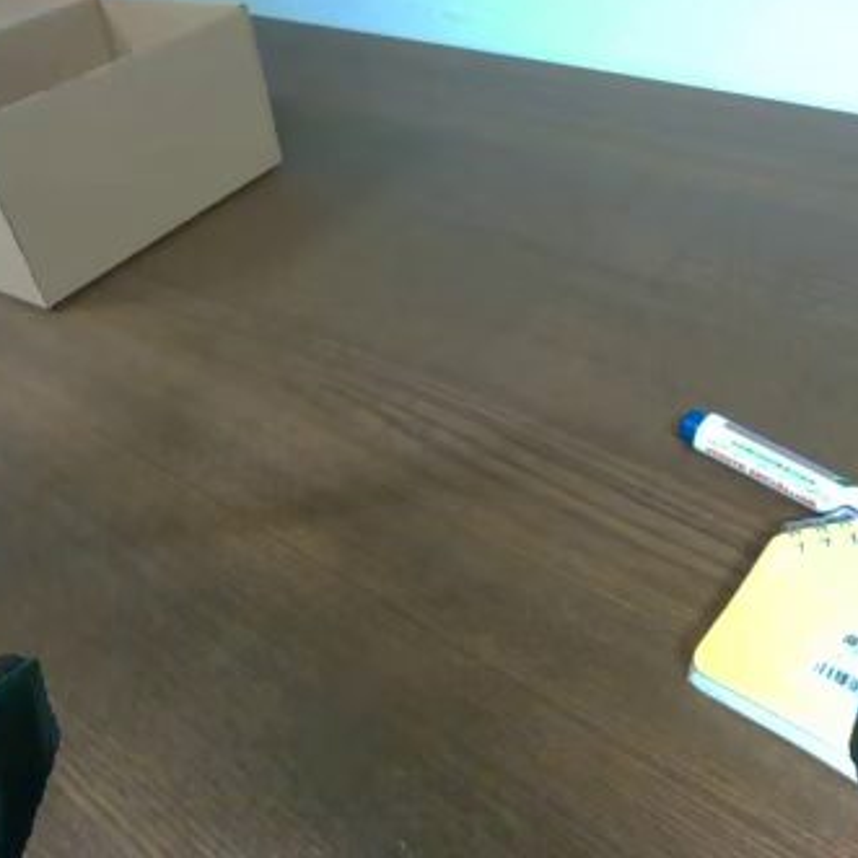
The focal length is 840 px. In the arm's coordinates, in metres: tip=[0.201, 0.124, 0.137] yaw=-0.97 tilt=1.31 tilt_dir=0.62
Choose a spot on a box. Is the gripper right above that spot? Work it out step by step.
Box: at (45, 107)
Where the gripper would land: below the image
Gap right in the image ≈ -0.204 m
Gap up in the image ≈ 0.347 m
Image right, in the arm's axes = (cos(yaw), sin(yaw)) = (cos(-0.97), sin(-0.97)) = (0.565, -0.825)
Image up, in the arm's axes = (-sin(yaw), cos(yaw)) = (0.825, 0.565)
Move = gap right * image right + gap up * image up = -0.204 * (0.565, -0.825) + 0.347 * (0.825, 0.565) = (0.171, 0.364) m
Goal = tip + move = (0.201, 0.124) + (0.171, 0.364) = (0.372, 0.488) m
Distance to move = sqrt(0.171^2 + 0.364^2) = 0.402 m
Lined up (within 0.02 m)? 0.402 >= 0.02, so no
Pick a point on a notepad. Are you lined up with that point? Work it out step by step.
Notepad: at (854, 600)
Where the gripper would land: below the image
Gap right in the image ≈ 0.113 m
Gap up in the image ≈ 0.107 m
Image right, in the arm's axes = (cos(yaw), sin(yaw)) = (cos(-0.97), sin(-0.97)) = (0.565, -0.825)
Image up, in the arm's axes = (-sin(yaw), cos(yaw)) = (0.825, 0.565)
Move = gap right * image right + gap up * image up = 0.113 * (0.565, -0.825) + 0.107 * (0.825, 0.565) = (0.152, -0.033) m
Goal = tip + move = (0.201, 0.124) + (0.152, -0.033) = (0.353, 0.091) m
Distance to move = sqrt(0.152^2 + (-0.033)^2) = 0.156 m
Lined up (within 0.02 m)? 0.156 >= 0.02, so no
